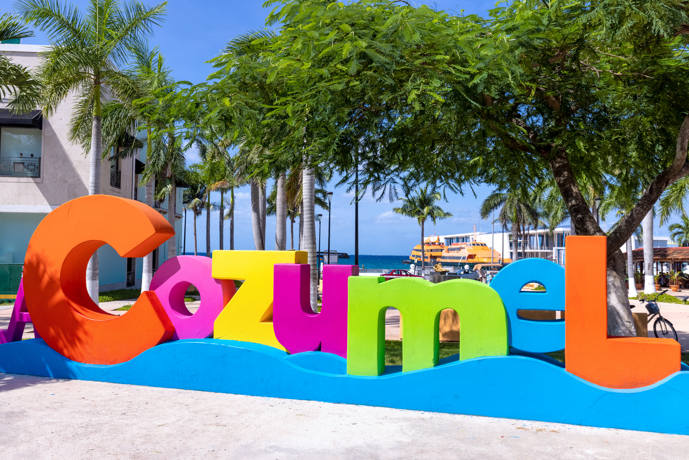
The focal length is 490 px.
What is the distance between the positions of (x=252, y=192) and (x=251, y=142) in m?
16.0

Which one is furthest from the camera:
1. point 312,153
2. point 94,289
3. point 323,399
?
point 94,289

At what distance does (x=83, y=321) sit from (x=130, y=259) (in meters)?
22.1

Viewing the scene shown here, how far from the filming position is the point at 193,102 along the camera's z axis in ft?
22.9

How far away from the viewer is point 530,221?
59.7 metres

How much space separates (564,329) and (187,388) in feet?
17.2

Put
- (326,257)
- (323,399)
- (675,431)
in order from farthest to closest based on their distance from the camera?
1. (326,257)
2. (323,399)
3. (675,431)

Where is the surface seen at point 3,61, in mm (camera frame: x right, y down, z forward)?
(-8819, -4363, 12617)

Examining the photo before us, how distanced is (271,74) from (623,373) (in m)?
5.55

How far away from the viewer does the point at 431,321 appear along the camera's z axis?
631 cm

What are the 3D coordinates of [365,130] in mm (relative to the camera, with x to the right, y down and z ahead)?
(345, -1646, 8078)

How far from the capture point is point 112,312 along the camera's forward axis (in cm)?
1661

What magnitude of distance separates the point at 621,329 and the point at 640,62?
4.52m

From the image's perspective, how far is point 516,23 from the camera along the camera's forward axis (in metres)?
6.00

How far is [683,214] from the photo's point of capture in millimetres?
36750

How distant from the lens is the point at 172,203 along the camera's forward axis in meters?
21.7

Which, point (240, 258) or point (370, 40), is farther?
point (240, 258)

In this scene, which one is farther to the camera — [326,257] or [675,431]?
[326,257]

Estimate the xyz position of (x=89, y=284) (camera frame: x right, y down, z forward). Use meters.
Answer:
(-7.38, 1.58, 14.12)

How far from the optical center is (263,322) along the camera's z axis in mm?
7320

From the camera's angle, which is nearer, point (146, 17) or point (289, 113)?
point (289, 113)

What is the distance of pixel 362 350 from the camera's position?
649 centimetres

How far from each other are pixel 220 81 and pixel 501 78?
12.2 ft
